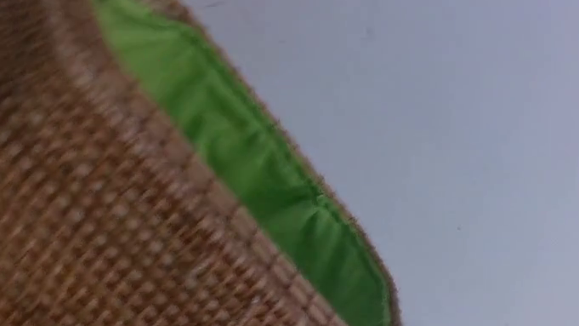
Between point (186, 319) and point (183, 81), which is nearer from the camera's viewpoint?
point (186, 319)

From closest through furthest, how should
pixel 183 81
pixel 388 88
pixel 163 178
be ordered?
pixel 163 178, pixel 183 81, pixel 388 88

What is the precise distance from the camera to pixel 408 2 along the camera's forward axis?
2.350 feet

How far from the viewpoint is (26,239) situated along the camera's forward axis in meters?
0.330

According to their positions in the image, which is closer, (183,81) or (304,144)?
(183,81)

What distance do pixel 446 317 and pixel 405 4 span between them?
1.168 feet

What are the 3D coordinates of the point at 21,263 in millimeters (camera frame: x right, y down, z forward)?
(-109, 42, 334)

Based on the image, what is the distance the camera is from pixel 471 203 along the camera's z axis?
79.3 centimetres

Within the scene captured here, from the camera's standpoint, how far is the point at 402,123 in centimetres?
76.6

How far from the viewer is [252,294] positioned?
0.331 metres

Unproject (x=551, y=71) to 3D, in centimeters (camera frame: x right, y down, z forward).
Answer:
(25.1, -8.9, 72.1)

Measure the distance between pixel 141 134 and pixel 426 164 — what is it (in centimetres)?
50.9

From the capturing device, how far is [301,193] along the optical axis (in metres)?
0.490

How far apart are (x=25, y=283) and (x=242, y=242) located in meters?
0.091

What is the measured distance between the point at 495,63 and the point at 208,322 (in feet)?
1.586

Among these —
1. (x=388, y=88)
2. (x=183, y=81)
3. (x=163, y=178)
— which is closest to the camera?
(x=163, y=178)

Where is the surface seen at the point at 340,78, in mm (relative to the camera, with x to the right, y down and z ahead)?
(50, -82, 756)

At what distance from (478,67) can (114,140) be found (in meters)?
0.495

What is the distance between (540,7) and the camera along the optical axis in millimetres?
697

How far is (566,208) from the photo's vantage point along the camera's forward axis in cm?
77.8

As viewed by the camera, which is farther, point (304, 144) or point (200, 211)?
point (304, 144)

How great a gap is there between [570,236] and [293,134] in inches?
12.34

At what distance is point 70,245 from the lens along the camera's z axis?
0.330 meters
